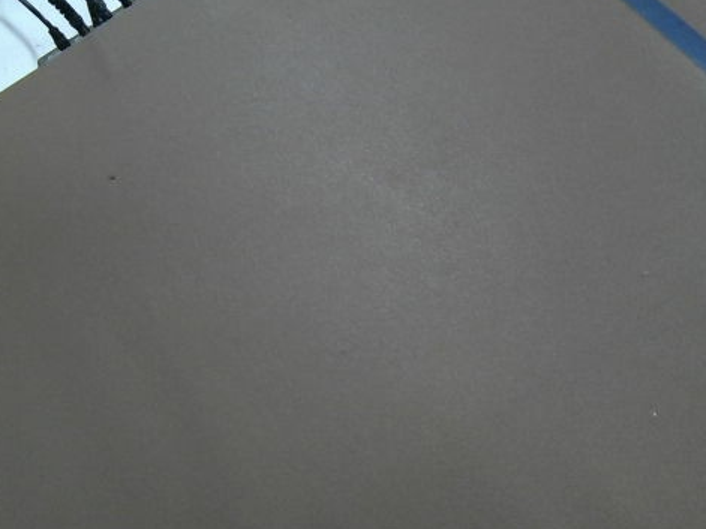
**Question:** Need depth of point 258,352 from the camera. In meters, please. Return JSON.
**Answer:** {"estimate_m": 0.249}

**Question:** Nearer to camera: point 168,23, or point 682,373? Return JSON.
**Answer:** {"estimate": "point 682,373"}

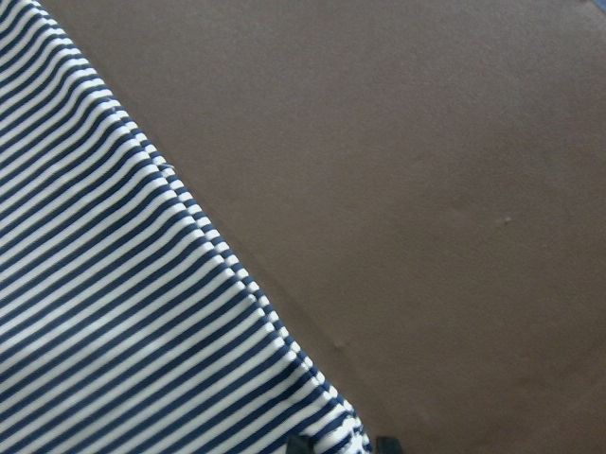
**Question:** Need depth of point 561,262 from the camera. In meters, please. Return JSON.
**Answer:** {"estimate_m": 0.155}

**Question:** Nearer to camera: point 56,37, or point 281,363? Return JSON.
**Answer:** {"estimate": "point 281,363"}

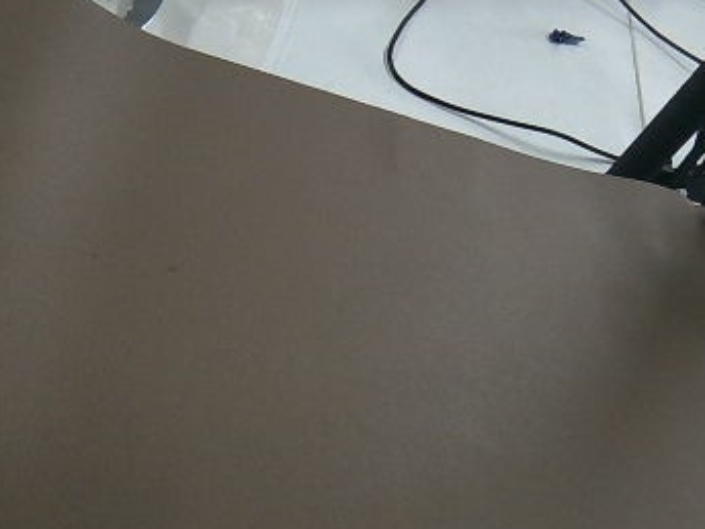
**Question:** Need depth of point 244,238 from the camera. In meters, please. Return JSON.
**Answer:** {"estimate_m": 0.374}

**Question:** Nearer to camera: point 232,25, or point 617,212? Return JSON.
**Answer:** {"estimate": "point 617,212"}

